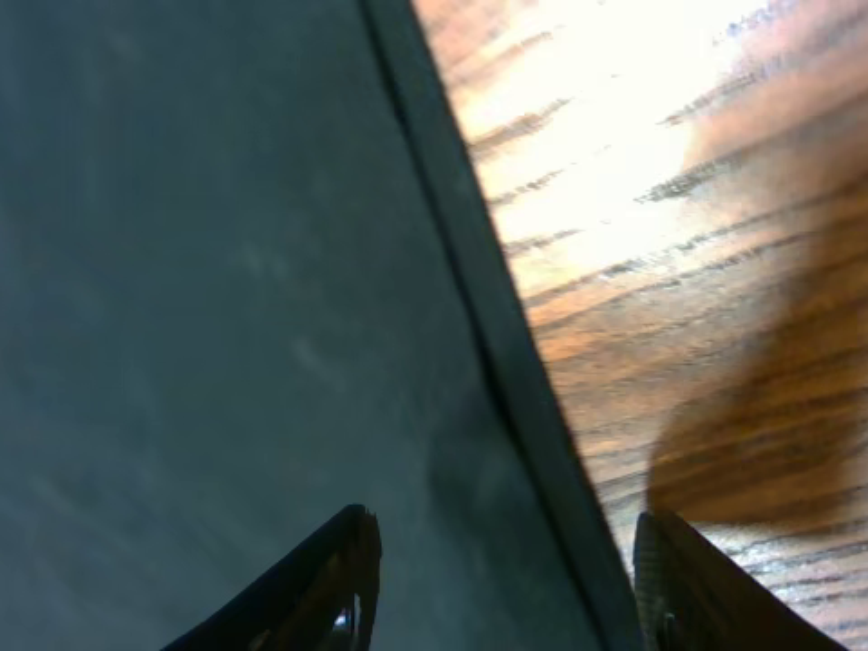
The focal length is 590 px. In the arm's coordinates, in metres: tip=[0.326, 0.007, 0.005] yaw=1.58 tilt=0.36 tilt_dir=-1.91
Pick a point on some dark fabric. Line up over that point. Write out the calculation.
Dark fabric: pixel (210, 373)
Going straight down, the gripper lands at: (528, 494)
Error right in the image ~ -0.070 m
Error up in the image ~ 0.015 m
Image right, in the arm's axes = (cos(yaw), sin(yaw)) = (cos(1.58), sin(1.58)) = (-0.009, 1.000)
Image up, in the arm's axes = (-sin(yaw), cos(yaw)) = (-1.000, -0.009)
Move = error right * image right + error up * image up = -0.070 * (-0.009, 1.000) + 0.015 * (-1.000, -0.009) = (-0.014, -0.070) m
Goal = tip + move = (0.326, 0.007) + (-0.014, -0.070) = (0.312, -0.063) m
Distance to move = sqrt((-0.014)**2 + (-0.070)**2) = 0.071 m
Lined up to begin with (within 0.02 m)? 0.071 >= 0.02, so no
